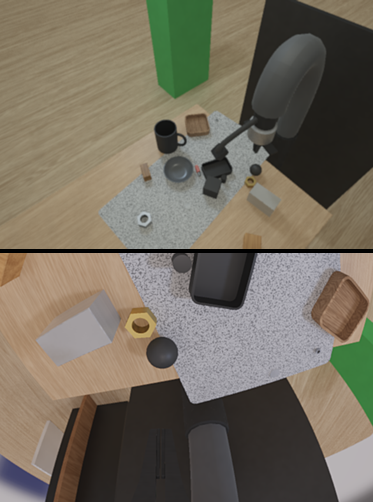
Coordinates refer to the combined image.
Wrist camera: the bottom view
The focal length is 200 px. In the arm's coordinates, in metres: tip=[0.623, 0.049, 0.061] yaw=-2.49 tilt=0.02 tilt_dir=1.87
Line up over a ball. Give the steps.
Ball: at (162, 352)
Going straight down, the gripper lands at: (162, 322)
Gap right in the image: about 0.000 m
Gap up in the image: about -0.021 m
Image right, in the arm's axes = (cos(yaw), sin(yaw)) = (cos(-2.49), sin(-2.49)) = (-0.795, -0.606)
Image up, in the arm's axes = (-sin(yaw), cos(yaw)) = (0.606, -0.795)
Move = gap right * image right + gap up * image up = 0.000 * (-0.795, -0.606) + (-0.021) * (0.606, -0.795) = (-0.013, 0.017) m
Goal = tip + move = (0.623, 0.049) + (-0.013, 0.017) = (0.610, 0.066) m
Distance to move = sqrt((-0.013)^2 + 0.017^2) = 0.021 m
Already lined up (within 0.02 m)? 0.021 >= 0.02, so no
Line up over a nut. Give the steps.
Nut: at (141, 329)
Going straight down, the gripper lands at: (162, 322)
Gap right in the image: about -0.025 m
Gap up in the image: about -0.007 m
Image right, in the arm's axes = (cos(yaw), sin(yaw)) = (cos(-2.49), sin(-2.49)) = (-0.795, -0.606)
Image up, in the arm's axes = (-sin(yaw), cos(yaw)) = (0.606, -0.795)
Move = gap right * image right + gap up * image up = -0.025 * (-0.795, -0.606) + (-0.007) * (0.606, -0.795) = (0.016, 0.021) m
Goal = tip + move = (0.623, 0.049) + (0.016, 0.021) = (0.639, 0.070) m
Distance to move = sqrt(0.016^2 + 0.021^2) = 0.026 m
Already lined up (within 0.02 m)? 0.026 >= 0.02, so no
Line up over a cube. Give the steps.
Cube: at (2, 260)
Going straight down, the gripper lands at: (162, 322)
Gap right in the image: about -0.165 m
Gap up in the image: about 0.111 m
Image right, in the arm's axes = (cos(yaw), sin(yaw)) = (cos(-2.49), sin(-2.49)) = (-0.795, -0.606)
Image up, in the arm's axes = (-sin(yaw), cos(yaw)) = (0.606, -0.795)
Move = gap right * image right + gap up * image up = -0.165 * (-0.795, -0.606) + 0.111 * (0.606, -0.795) = (0.198, 0.012) m
Goal = tip + move = (0.623, 0.049) + (0.198, 0.012) = (0.821, 0.061) m
Distance to move = sqrt(0.198^2 + 0.012^2) = 0.198 m
Already lined up (within 0.02 m)? 0.198 >= 0.02, so no
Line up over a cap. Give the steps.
Cap: at (181, 262)
Going straight down, the gripper lands at: (162, 322)
Gap right in the image: about 0.019 m
Gap up in the image: about 0.078 m
Image right, in the arm's axes = (cos(yaw), sin(yaw)) = (cos(-2.49), sin(-2.49)) = (-0.795, -0.606)
Image up, in the arm's axes = (-sin(yaw), cos(yaw)) = (0.606, -0.795)
Move = gap right * image right + gap up * image up = 0.019 * (-0.795, -0.606) + 0.078 * (0.606, -0.795) = (0.032, -0.074) m
Goal = tip + move = (0.623, 0.049) + (0.032, -0.074) = (0.655, -0.025) m
Distance to move = sqrt(0.032^2 + (-0.074)^2) = 0.081 m
Already lined up (within 0.02 m)? 0.081 >= 0.02, so no
